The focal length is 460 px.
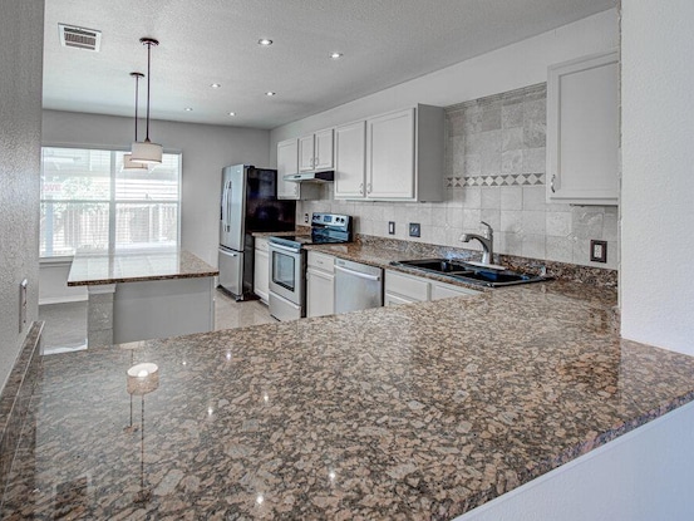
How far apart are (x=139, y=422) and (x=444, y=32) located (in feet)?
9.49

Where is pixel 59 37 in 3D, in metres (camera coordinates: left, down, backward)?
(1.91, -1.49, -3.02)

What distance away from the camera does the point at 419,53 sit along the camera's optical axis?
10.8 ft

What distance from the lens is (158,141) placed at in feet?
20.2

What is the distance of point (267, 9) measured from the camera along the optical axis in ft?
8.58

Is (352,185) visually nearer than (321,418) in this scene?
No

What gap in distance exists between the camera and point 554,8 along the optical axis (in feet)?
8.31

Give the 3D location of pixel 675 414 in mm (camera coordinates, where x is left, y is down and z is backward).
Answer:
(-770, 362, -1075)

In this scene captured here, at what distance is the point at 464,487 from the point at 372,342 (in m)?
0.67

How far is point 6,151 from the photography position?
749 millimetres

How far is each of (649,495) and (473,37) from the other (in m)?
2.76

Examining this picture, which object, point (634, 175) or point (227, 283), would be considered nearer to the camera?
point (634, 175)

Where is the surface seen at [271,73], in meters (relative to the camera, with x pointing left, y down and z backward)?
(0.64, -1.58, -3.86)

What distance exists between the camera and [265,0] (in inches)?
98.7

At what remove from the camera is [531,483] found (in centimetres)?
80

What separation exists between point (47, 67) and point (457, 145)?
3.40 meters

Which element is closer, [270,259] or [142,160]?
[142,160]

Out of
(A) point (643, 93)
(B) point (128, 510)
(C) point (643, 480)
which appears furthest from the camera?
(A) point (643, 93)

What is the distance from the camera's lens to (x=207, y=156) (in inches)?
253

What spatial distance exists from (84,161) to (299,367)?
231 inches

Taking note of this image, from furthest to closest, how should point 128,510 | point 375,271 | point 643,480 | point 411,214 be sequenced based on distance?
point 411,214 → point 375,271 → point 643,480 → point 128,510

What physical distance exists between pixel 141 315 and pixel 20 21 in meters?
2.22

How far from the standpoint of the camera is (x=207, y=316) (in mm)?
3050
